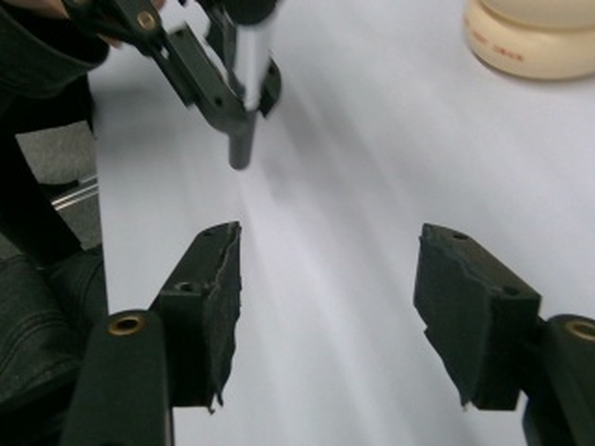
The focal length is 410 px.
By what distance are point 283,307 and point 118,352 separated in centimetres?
14.7

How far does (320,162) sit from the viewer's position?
0.807 ft

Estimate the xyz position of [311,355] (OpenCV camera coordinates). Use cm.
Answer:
(0.6, 6.2, 18.9)

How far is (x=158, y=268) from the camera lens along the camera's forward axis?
0.234 metres

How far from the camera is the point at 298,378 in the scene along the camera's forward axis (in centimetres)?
18.5

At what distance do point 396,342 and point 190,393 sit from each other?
130mm

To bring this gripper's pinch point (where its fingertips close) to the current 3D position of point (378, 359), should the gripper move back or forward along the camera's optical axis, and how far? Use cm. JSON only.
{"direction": "forward", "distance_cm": 6.8}

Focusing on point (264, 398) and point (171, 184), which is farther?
point (171, 184)

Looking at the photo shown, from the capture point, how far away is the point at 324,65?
291mm

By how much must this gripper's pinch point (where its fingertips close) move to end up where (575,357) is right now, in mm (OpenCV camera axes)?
(34, 13, -53)

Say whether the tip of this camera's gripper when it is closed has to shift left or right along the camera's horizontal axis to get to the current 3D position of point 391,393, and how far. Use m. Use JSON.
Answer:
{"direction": "right", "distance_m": 0.033}

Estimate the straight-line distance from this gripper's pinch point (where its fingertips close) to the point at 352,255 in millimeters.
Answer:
100

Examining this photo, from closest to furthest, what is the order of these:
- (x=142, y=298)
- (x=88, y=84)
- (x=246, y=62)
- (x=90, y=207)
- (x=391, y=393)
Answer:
(x=246, y=62), (x=391, y=393), (x=142, y=298), (x=88, y=84), (x=90, y=207)

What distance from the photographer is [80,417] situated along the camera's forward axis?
1.95 inches

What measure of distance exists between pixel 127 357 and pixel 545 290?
18.1 cm

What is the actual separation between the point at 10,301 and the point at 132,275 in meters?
0.121

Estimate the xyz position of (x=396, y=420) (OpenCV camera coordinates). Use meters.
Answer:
(0.041, 0.082, 0.167)

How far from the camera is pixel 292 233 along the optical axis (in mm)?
225

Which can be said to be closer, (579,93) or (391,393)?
(391,393)

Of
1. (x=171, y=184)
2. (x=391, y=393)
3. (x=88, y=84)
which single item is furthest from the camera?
(x=88, y=84)

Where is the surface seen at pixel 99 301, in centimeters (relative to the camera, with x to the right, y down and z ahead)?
(-15.3, 6.1, 30.8)

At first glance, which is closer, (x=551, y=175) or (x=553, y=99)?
(x=551, y=175)

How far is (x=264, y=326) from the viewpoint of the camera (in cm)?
20.1

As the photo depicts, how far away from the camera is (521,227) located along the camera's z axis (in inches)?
7.74

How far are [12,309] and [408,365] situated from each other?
0.270m

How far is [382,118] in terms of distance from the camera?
25.3 cm

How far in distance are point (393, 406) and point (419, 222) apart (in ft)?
0.297
